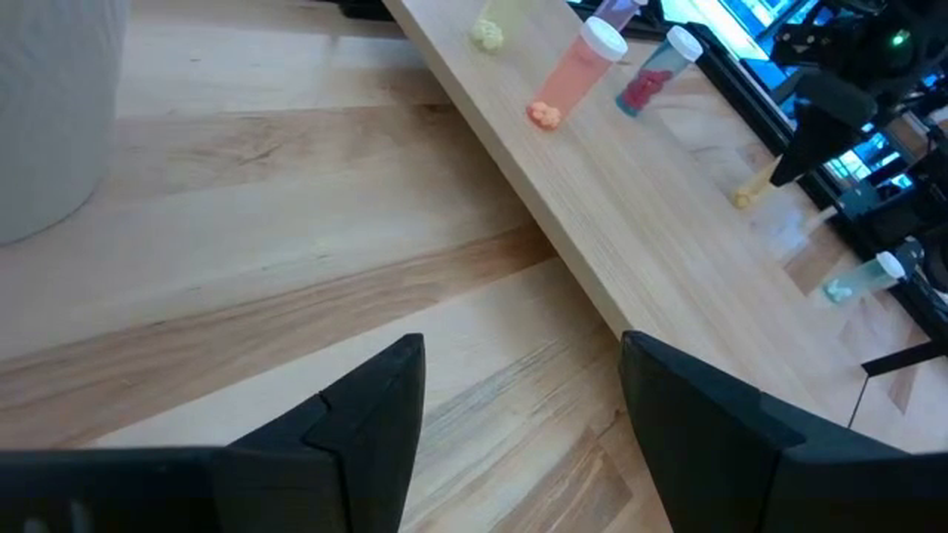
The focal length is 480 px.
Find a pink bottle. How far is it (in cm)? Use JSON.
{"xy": [597, 49], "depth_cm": 25.1}
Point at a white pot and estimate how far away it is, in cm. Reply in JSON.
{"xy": [61, 34], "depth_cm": 12.9}
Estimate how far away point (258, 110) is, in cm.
25.1
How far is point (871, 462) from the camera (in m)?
0.04
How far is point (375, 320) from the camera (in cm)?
22.2
